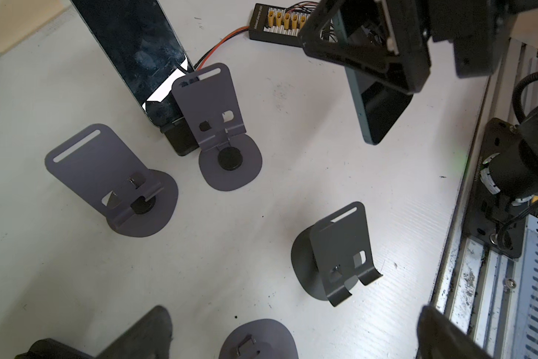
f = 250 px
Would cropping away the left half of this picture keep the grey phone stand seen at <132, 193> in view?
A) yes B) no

B

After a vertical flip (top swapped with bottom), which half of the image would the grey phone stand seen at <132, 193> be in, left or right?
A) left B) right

A

